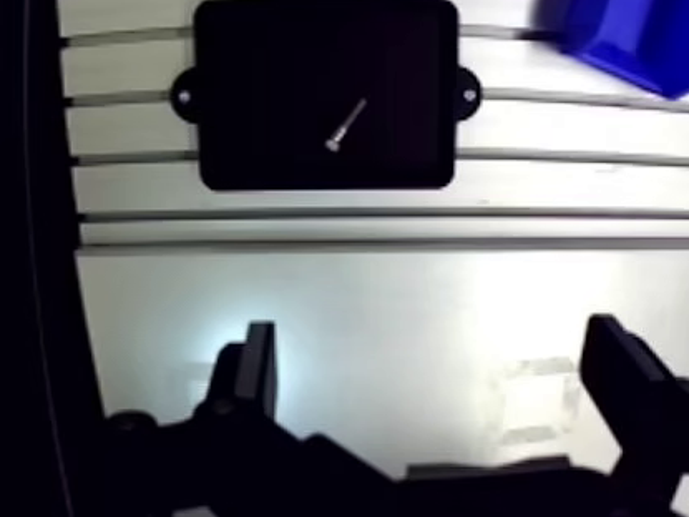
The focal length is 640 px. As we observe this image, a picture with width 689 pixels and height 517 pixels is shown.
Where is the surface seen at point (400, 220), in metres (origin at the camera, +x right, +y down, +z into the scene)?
(0.047, -0.032, 0.528)

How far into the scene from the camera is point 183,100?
18.61 inches

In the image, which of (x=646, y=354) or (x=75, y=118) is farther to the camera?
(x=75, y=118)

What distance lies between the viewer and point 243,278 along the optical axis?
52.9 centimetres

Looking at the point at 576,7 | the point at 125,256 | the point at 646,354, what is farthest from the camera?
the point at 125,256

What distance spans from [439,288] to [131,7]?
0.343 m

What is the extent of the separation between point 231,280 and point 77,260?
13.7 centimetres

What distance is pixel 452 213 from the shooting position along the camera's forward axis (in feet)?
1.741

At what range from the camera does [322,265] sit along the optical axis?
0.528 m

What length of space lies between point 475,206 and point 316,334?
0.175 m

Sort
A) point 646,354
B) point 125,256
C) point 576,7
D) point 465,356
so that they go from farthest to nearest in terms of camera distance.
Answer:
point 465,356 > point 125,256 > point 576,7 > point 646,354

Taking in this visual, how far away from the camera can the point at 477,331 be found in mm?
556

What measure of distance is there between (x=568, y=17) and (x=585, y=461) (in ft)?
1.445

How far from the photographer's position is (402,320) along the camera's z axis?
0.548 m

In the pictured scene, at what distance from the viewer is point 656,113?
0.501m

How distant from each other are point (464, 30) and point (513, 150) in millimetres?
107

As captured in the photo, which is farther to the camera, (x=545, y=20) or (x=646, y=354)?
(x=545, y=20)

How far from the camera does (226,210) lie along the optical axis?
20.46 inches

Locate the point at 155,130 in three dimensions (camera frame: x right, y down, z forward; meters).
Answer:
(-0.152, -0.103, 0.491)

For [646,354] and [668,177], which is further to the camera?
[668,177]

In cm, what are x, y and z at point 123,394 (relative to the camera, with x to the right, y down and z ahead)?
(-20.8, 12.9, 56.9)

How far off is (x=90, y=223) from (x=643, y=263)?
1.623 ft

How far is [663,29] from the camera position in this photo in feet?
1.525
